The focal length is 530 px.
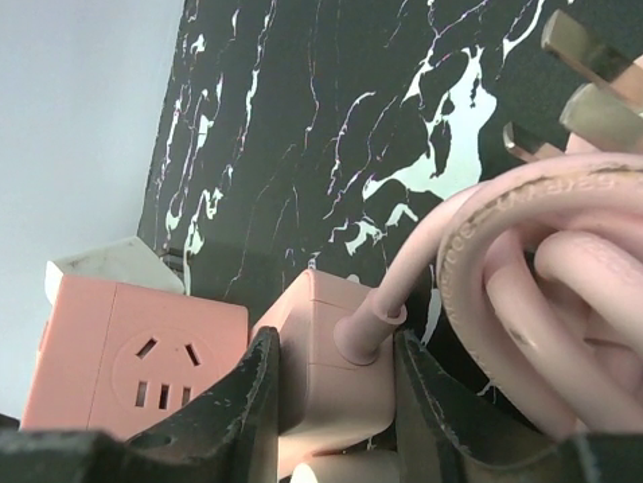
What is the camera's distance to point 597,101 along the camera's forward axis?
8.2cm

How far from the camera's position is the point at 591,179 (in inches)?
2.93

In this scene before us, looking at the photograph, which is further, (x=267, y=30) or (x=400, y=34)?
(x=267, y=30)

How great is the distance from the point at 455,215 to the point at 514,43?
5.8 cm

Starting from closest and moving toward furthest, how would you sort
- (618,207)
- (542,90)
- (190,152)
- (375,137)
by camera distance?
1. (618,207)
2. (542,90)
3. (375,137)
4. (190,152)

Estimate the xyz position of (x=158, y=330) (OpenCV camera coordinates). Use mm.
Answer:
(-49, 27, 160)

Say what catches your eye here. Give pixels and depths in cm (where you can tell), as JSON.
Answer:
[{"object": "pink cord coil", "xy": [614, 279]}, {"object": "pink cube plug", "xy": [136, 355], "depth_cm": 15.5}]

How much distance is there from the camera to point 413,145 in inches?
6.07

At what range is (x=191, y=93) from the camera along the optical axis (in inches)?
12.25

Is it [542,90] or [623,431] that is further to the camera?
[542,90]

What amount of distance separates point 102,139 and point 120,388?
0.320 meters

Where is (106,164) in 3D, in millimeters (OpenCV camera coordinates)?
(-174, -62, 440)

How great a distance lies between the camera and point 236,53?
10.23 inches

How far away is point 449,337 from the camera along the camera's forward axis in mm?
141

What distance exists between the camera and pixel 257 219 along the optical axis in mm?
240

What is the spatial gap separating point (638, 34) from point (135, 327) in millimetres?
146

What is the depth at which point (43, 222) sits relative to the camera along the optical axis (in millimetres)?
458

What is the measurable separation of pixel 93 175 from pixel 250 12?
256mm
